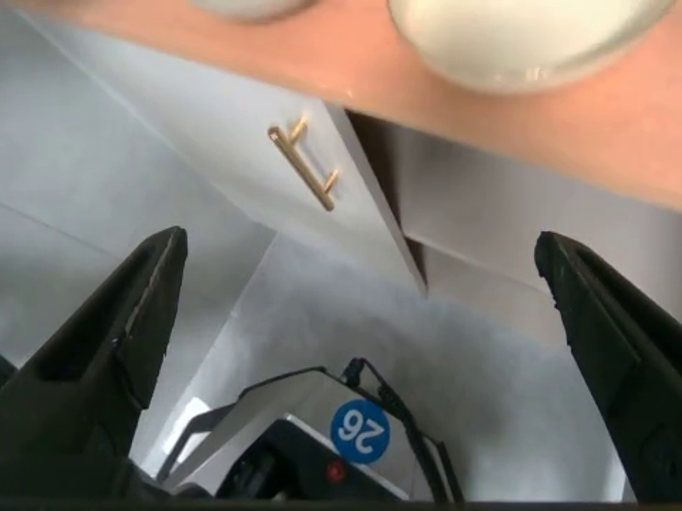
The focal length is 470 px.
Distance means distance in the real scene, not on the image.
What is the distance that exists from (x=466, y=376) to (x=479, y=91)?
2.757 feet

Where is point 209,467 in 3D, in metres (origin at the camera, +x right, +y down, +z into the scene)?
(-0.232, 0.377, 0.815)

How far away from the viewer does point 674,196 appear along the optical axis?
0.211 m

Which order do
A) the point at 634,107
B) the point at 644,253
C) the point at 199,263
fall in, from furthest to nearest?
the point at 199,263
the point at 644,253
the point at 634,107

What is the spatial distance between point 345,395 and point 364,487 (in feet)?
0.482

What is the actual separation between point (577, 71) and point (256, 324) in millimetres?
1049

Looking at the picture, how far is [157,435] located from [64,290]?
546 millimetres

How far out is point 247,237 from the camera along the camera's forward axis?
44.35 inches

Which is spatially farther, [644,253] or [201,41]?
[644,253]

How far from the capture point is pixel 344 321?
1.112 m

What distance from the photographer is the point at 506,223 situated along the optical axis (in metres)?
0.552

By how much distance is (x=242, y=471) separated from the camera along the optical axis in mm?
796

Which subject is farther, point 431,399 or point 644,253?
point 431,399

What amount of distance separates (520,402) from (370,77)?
0.853 metres

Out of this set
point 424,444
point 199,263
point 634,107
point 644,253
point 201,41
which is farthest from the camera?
point 199,263

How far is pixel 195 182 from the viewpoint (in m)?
0.919

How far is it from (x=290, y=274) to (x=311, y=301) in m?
0.093

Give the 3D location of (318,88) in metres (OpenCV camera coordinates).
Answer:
(-0.014, -0.106, 0.294)

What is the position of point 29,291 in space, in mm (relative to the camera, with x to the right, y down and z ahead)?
(-513, 60, 751)

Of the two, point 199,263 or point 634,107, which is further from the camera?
point 199,263

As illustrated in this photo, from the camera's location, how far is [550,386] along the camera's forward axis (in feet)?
3.054

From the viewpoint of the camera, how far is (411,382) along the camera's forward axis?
40.62 inches

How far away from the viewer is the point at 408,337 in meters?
1.054
